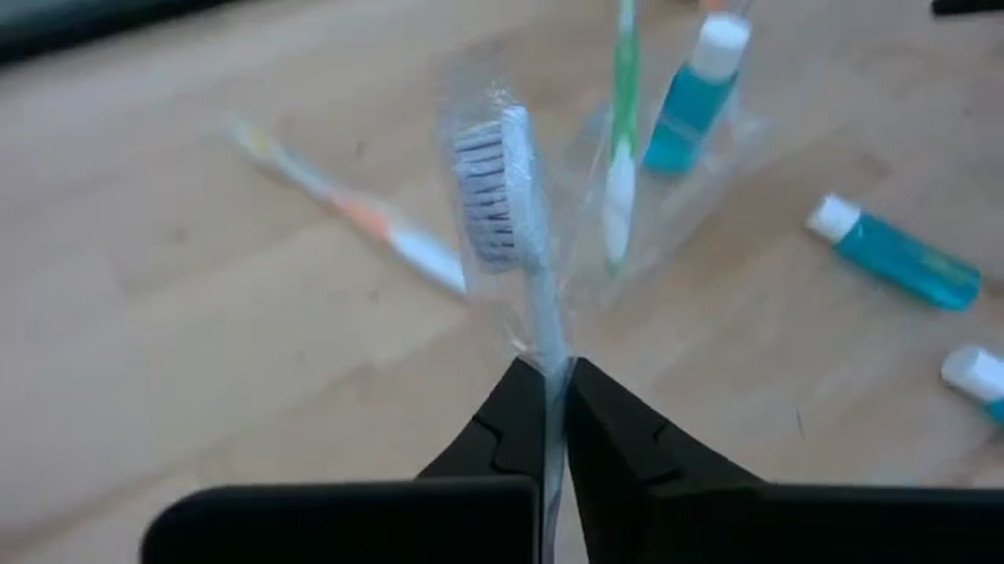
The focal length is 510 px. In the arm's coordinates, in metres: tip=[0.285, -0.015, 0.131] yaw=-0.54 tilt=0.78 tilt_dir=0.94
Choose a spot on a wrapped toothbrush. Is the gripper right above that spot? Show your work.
Wrapped toothbrush: at (505, 206)
Going straight down, the gripper lands at: (504, 453)
Error right in the image ≈ -0.011 m
Error up in the image ≈ 0.033 m
Image right, in the arm's axes = (cos(yaw), sin(yaw)) = (cos(-0.54), sin(-0.54)) = (0.858, -0.514)
Image up, in the arm's axes = (-sin(yaw), cos(yaw)) = (0.514, 0.858)
Move = error right · image right + error up · image up = -0.011 · (0.858, -0.514) + 0.033 · (0.514, 0.858) = (0.008, 0.034) m
New position = tip + move = (0.285, -0.015) + (0.008, 0.034) = (0.293, 0.019) m
Length of the move = √(0.008² + 0.034²) = 0.035 m
Lined up (within 0.02 m)? 0.035 ≥ 0.02, so no
